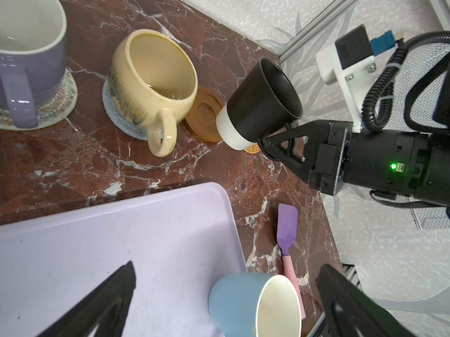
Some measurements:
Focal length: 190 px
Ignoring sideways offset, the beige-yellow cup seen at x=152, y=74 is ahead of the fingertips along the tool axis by 23.5 centimetres.
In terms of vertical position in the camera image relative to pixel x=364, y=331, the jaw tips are further up.
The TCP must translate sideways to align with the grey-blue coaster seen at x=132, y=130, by 12.8 centimetres to the left.
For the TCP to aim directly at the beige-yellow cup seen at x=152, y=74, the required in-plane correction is 10.0 centimetres to the left and 7.8 centimetres up.
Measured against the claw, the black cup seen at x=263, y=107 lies right.
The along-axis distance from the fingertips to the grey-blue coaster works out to 19.8 centimetres.
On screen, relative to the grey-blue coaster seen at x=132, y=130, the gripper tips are lower.
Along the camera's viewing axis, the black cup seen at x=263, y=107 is 23.5 centimetres out.
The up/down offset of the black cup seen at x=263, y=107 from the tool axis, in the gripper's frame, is 4.5 centimetres up.
